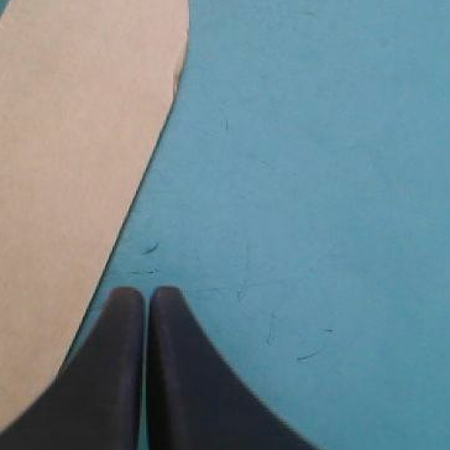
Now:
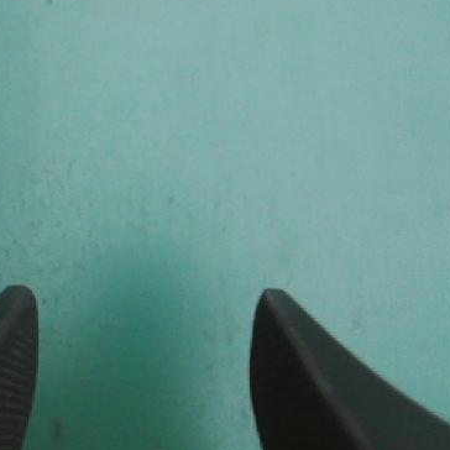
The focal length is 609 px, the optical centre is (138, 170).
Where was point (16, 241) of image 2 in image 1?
out of view
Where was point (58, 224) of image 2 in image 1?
out of view
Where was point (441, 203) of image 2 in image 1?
out of view
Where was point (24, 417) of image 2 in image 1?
on the gripper
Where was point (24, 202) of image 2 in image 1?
out of view
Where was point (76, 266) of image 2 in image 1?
out of view
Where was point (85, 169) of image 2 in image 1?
out of view
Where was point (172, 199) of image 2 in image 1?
out of view
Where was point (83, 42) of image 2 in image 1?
out of view
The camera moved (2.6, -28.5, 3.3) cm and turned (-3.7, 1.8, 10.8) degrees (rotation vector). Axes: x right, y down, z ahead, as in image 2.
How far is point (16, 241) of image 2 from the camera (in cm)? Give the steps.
Same point in image 1: out of view, so can't triangulate
Depth by eye ≈ 30.0 cm
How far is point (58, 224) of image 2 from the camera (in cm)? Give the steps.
Same point in image 1: out of view, so can't triangulate
Depth by eye ≈ 30.1 cm
